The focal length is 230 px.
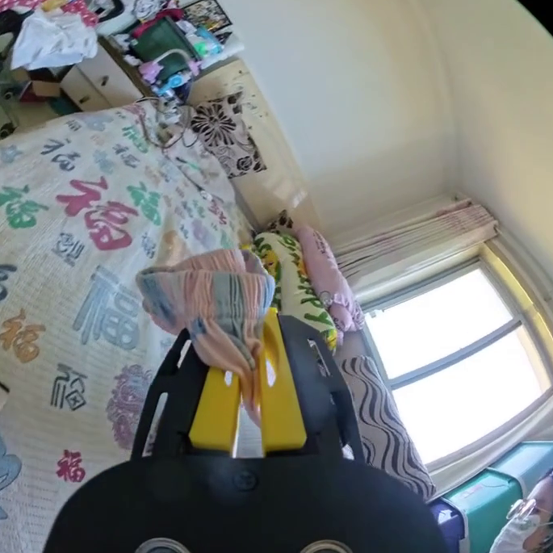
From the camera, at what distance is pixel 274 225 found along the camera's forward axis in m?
1.949

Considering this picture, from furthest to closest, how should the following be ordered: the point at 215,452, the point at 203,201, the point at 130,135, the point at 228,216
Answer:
the point at 228,216
the point at 203,201
the point at 130,135
the point at 215,452

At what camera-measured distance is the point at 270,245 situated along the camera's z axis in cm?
151.7

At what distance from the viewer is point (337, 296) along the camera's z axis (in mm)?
1385

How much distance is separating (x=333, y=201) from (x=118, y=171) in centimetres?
201.1

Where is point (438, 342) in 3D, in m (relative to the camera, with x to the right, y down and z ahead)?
(1.386, 0.510, 1.599)

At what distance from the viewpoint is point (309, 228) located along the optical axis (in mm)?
1847

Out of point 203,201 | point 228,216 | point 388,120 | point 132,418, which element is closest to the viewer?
point 132,418

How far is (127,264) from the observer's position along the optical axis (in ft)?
1.435

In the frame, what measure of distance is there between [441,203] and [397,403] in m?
2.123

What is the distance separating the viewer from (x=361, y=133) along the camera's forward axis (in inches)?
69.79

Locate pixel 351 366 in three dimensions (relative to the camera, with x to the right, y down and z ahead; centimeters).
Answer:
(49.6, 56.9, 135.2)

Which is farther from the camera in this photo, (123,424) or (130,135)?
(130,135)

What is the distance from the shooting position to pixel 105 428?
22.7 cm

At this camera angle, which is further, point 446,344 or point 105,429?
point 446,344

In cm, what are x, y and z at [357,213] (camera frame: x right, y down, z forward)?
(86.7, -67.9, 233.1)

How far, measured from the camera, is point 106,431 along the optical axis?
22.7 cm

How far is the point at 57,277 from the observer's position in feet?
0.852

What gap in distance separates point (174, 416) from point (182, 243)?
2.418 feet

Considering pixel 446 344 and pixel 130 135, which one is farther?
pixel 446 344

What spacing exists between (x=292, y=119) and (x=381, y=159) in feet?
3.080

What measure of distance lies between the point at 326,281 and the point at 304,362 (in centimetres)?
139.6

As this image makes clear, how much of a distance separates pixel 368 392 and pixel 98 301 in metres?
1.396
